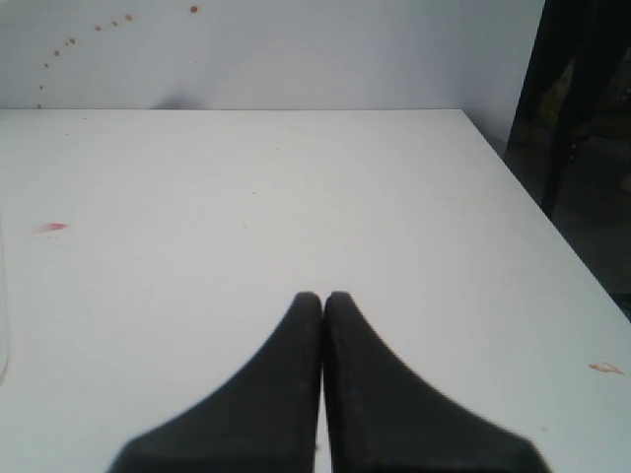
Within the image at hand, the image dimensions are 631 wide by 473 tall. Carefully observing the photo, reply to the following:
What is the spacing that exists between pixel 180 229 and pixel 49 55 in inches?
15.10

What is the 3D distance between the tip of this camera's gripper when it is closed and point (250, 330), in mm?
247

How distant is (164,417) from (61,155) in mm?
406

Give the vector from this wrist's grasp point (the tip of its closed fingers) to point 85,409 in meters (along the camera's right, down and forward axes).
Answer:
(-0.142, 0.085, 0.180)

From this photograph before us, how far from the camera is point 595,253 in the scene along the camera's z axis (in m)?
1.576

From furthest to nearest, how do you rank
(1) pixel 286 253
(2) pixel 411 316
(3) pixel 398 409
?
1. (1) pixel 286 253
2. (2) pixel 411 316
3. (3) pixel 398 409

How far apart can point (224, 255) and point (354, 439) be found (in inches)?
15.07

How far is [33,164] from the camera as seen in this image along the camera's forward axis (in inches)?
22.19

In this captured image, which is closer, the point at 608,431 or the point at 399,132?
the point at 608,431

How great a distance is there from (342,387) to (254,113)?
67.2cm

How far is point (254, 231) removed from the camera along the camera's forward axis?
1.523ft

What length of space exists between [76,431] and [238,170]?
334 millimetres

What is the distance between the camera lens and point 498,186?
0.551 meters

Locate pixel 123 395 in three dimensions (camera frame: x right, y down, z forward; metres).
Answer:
(-0.120, 0.113, 0.309)

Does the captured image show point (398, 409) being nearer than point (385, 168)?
Yes

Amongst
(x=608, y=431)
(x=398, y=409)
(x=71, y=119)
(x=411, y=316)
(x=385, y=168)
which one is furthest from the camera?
(x=71, y=119)

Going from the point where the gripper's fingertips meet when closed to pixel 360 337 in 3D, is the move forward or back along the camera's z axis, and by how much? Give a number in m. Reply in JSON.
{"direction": "back", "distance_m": 0.028}

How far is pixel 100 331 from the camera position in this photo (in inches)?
13.91

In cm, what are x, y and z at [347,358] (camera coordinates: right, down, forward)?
(0.6, 2.5, 8.5)

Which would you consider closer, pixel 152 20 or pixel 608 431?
pixel 608 431

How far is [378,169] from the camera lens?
1.899 ft

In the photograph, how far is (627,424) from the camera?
0.301m

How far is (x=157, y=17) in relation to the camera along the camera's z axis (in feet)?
2.114

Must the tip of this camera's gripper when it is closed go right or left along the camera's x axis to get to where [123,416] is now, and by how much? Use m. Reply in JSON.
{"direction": "left", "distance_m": 0.117}

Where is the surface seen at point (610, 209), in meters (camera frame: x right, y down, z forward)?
(1.091, -0.024, 1.807)

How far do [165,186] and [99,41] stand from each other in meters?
0.271

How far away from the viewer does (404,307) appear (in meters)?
0.382
